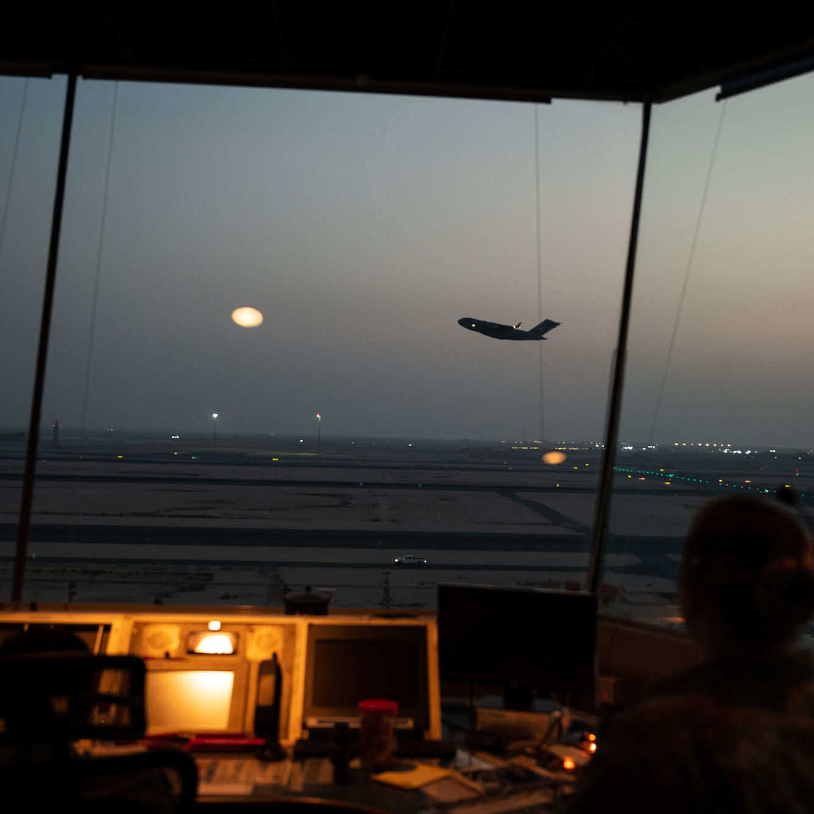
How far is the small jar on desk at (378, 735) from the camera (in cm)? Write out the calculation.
Edge pixels: (378, 698), (378, 772)
Real size ≈ 20.8 cm
Size in the image = 772 - 698 = 74 px
Focal length ≈ 720 px
Depth = focal length × real size / size in the image = 720 × 20.8 / 74 = 202.4 cm
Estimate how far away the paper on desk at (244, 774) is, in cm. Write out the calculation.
Edge pixels: (199, 776), (290, 775)
Real size ≈ 24.5 cm
Size in the image = √((290 - 199)² + (776 - 775)²) = 91 px
Depth = focal length × real size / size in the image = 720 × 24.5 / 91 = 193.8 cm
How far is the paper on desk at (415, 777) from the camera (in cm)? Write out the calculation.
Edge pixels: (371, 777), (449, 771)
Real size ≈ 21.7 cm
Size in the image = √((449 - 371)² + (777 - 771)²) = 78 px
Depth = focal length × real size / size in the image = 720 × 21.7 / 78 = 200.3 cm
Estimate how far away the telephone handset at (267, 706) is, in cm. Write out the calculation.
Edge pixels: (265, 659), (270, 761)
Real size ≈ 30.9 cm
Size in the image = √((270 - 265)² + (761 - 659)²) = 102 px
Depth = focal length × real size / size in the image = 720 × 30.9 / 102 = 218.1 cm
